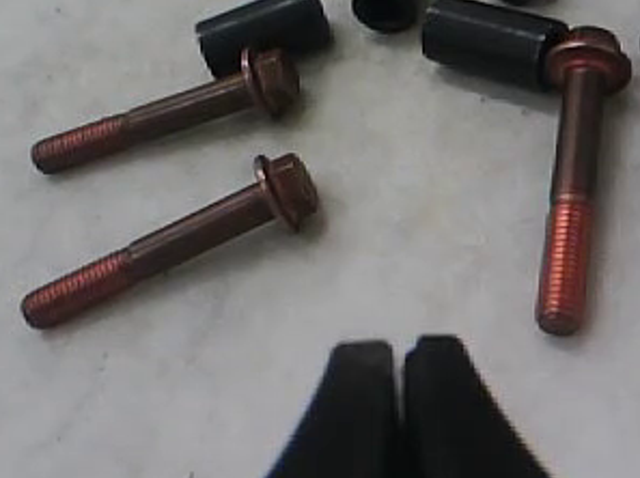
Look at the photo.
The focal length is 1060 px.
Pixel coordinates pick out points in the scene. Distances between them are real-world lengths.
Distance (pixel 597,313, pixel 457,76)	7.7 centimeters
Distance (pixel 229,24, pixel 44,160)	6.0 centimeters
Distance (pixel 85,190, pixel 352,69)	7.7 centimeters
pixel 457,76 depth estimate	26.4 centimeters
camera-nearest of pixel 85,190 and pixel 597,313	pixel 597,313
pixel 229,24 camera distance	27.6 centimeters
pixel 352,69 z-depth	27.7 centimeters
